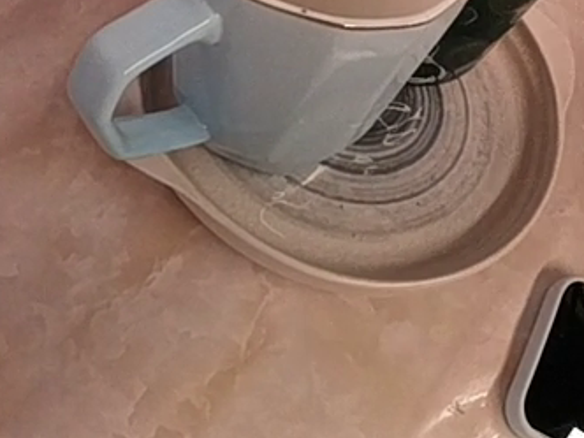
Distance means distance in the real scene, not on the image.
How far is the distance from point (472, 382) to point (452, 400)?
11mm

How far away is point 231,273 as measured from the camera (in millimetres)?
232

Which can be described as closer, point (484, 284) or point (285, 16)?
point (285, 16)

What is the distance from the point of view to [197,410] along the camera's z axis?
21.2cm

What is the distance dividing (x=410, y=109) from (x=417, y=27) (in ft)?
0.423

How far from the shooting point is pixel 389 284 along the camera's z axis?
0.215 meters

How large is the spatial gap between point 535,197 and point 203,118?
0.461 ft

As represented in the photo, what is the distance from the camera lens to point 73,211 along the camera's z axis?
0.227 metres

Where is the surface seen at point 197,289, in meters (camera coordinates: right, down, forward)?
(-0.035, 0.026, 0.227)

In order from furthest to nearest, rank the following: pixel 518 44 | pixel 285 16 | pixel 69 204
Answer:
1. pixel 518 44
2. pixel 69 204
3. pixel 285 16

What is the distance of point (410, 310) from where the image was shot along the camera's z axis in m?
0.242

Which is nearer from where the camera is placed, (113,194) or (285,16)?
(285,16)

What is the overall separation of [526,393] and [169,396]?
0.141 metres

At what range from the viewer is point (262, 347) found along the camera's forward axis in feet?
0.737

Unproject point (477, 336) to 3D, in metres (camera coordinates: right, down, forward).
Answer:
(0.076, 0.047, 0.244)

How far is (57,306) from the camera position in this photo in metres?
0.213

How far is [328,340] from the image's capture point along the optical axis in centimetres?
23.1

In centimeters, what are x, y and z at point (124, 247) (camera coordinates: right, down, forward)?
(-6.3, 1.0, 22.6)

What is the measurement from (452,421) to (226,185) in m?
0.127

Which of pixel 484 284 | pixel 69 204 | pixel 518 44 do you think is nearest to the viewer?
pixel 69 204

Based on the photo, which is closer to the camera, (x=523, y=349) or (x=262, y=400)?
(x=262, y=400)

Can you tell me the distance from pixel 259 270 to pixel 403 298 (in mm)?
59

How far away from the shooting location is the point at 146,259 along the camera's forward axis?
0.227 metres
